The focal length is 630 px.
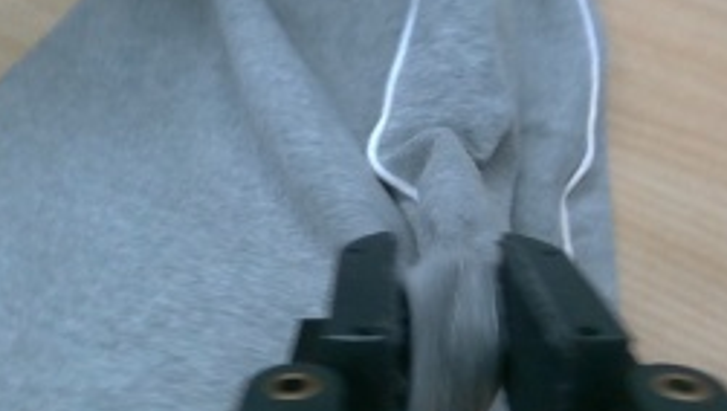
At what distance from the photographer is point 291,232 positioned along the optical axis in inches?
7.45

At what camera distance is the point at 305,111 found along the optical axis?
0.665 ft

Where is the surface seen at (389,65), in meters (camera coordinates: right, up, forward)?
(0.009, 0.048, 0.218)

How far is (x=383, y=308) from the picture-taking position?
0.081 m

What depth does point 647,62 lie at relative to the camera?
232 millimetres

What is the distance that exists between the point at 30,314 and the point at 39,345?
0.038 feet

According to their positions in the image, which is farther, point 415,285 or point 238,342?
point 238,342

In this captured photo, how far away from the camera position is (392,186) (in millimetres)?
186

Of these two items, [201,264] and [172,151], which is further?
[172,151]

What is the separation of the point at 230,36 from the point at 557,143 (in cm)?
12.1

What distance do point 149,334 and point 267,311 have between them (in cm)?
3.4

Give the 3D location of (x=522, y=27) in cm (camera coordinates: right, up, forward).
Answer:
(6.0, 6.6, 23.6)

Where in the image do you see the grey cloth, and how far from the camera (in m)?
(140, 221), 0.202 m

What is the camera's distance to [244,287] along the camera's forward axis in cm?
18.2

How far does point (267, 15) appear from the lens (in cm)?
23.5

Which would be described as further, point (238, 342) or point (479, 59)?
point (479, 59)

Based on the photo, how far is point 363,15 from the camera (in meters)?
0.239

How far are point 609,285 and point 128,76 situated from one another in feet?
0.604
